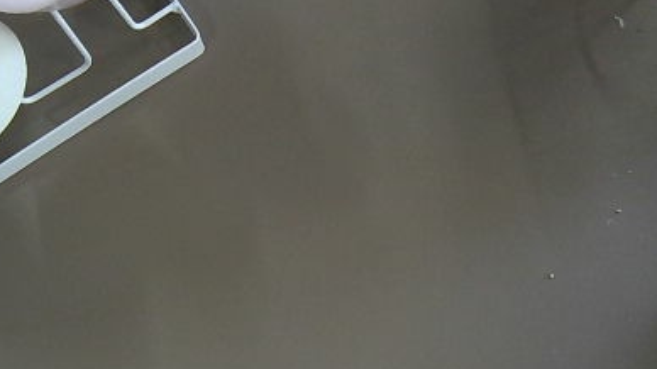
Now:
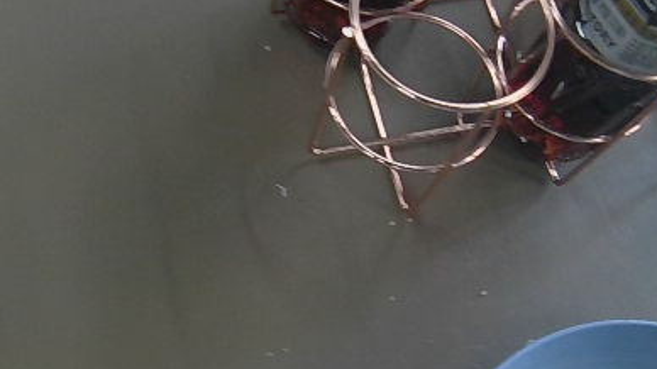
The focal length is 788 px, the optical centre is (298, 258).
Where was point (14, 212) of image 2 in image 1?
[371, 45]
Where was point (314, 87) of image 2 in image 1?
out of view
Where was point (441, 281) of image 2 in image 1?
out of view
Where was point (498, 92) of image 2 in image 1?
out of view
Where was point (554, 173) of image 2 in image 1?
out of view
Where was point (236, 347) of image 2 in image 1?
[580, 167]
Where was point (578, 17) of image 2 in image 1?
out of view
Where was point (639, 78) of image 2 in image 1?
out of view
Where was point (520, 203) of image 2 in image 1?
out of view
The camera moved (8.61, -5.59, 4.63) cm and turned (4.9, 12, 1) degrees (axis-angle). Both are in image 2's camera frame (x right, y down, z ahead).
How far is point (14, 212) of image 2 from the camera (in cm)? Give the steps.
Same point in image 1: (371, 45)
Lens distortion: small
Corrected for the turn = (371, 45) rotated by (-4.9, -12, -1) degrees = (202, 116)
Disparity in x = 202 - 14 = 188 px
Pixels from centre = 202 - 298 = -96 px
Depth = (focal length * move right - pixels from centre * move ahead) / disparity = (788 * 8.61 - (-96) * 4.63) / 188 = (6784.68 - (-444.48)) / 188 = 7229.16 / 188 = 38.5 cm
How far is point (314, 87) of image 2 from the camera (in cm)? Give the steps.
Same point in image 1: out of view, so can't triangulate
Estimated depth ~ 43.3 cm
